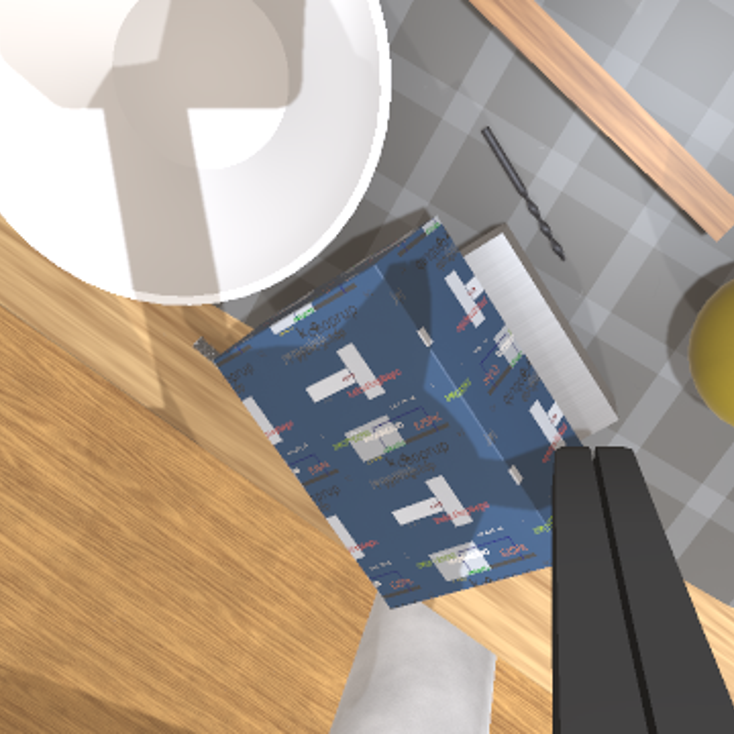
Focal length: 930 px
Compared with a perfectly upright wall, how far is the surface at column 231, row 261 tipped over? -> around 45 deg
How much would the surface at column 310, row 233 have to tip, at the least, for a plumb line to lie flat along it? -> around 43 deg
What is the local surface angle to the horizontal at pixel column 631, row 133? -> around 0 deg
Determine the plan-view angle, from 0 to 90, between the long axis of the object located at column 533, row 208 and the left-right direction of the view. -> around 56 deg
